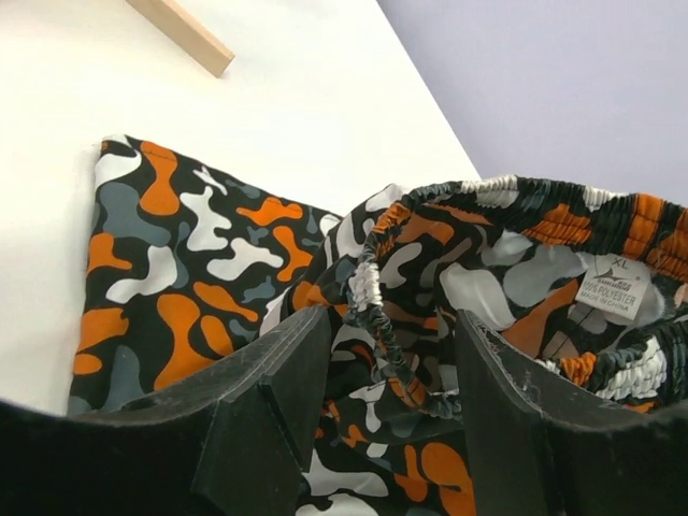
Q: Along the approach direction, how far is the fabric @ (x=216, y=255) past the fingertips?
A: about 0.124 metres
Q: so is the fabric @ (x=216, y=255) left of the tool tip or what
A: yes
